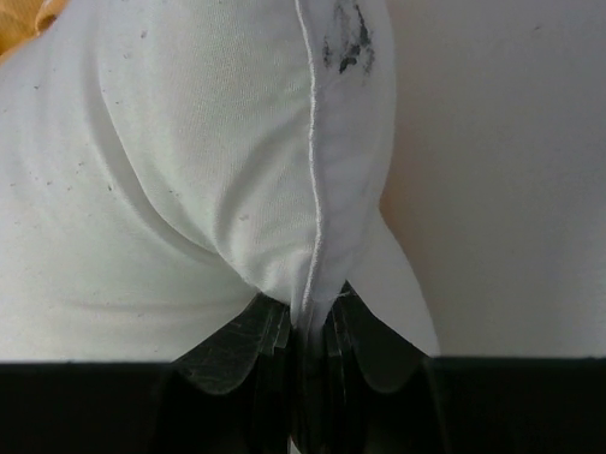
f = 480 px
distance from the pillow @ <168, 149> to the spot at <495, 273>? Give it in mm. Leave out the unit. 186
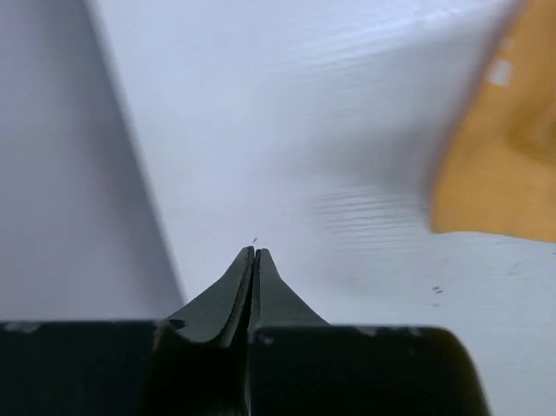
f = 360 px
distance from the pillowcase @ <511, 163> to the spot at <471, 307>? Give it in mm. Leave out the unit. 88
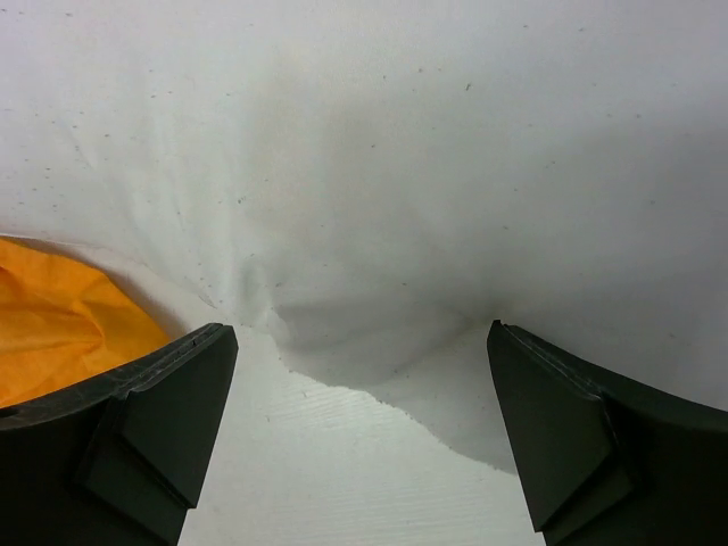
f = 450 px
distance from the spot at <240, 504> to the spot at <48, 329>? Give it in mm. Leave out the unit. 215
